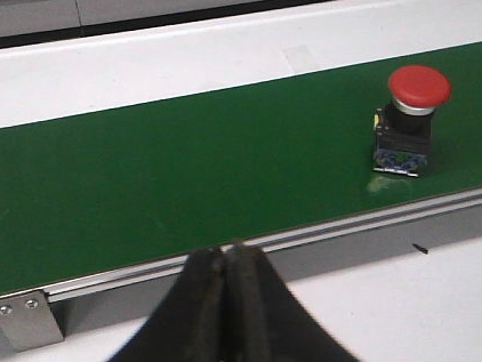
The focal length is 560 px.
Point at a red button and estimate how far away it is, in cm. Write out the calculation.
Position in the image: (415, 85)
Opposite edges: (390, 86), (450, 86)
Apparent span = 450 − 390 = 60 px
Physical span ≈ 3.8 cm
Depth = focal length × physical span ÷ apparent span = 560 × 3.8 ÷ 60 = 35.5 cm
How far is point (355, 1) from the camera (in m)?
0.670
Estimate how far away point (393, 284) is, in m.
0.419
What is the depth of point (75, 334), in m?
0.396
